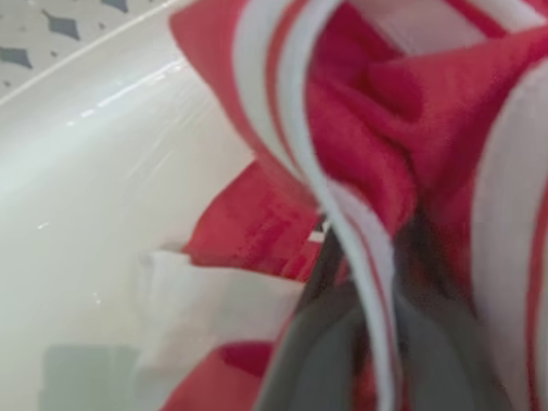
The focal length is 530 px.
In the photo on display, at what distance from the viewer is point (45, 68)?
0.430 feet

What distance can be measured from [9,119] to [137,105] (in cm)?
2.9

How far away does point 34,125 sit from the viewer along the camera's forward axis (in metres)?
0.143

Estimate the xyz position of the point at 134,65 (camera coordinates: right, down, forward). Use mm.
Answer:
(-34, -35, 141)

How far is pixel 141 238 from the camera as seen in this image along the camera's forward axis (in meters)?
0.152

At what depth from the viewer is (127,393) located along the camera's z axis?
0.155 m

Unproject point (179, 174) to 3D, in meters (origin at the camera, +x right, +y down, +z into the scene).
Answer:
(-0.024, -0.009, 0.148)

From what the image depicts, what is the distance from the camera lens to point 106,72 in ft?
0.453

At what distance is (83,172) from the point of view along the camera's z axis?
0.489 ft

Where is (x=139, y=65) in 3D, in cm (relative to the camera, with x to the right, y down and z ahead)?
(-3.3, -3.5, 14.1)

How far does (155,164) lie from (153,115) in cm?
1.3

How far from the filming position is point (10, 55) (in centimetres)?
12.2

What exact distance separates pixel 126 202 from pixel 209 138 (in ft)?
0.091

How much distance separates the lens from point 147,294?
0.151m

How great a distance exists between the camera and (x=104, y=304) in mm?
156
